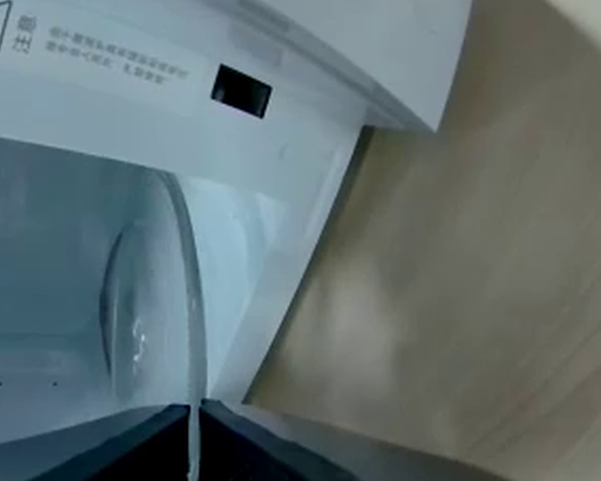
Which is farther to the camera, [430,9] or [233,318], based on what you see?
[233,318]

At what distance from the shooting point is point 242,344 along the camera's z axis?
158mm

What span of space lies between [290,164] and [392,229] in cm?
6.3

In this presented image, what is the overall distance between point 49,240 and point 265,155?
0.985 feet

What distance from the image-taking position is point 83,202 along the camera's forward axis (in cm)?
28.6

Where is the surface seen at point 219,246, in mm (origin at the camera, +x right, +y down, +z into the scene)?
(-43, 3, 169)

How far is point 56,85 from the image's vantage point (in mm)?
62

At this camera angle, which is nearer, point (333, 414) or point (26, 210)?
point (333, 414)

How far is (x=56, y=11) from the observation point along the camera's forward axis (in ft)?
0.170

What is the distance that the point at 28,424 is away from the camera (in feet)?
0.701

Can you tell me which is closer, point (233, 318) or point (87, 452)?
point (87, 452)

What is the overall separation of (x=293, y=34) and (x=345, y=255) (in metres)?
0.116

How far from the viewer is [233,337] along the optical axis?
15.4 centimetres

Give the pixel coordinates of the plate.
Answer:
(149,280)

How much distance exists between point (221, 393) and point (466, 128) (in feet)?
0.582

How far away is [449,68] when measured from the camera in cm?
12.0

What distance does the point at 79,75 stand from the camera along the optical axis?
0.065 metres

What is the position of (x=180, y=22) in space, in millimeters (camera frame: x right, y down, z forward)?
(-28, -58, 71)
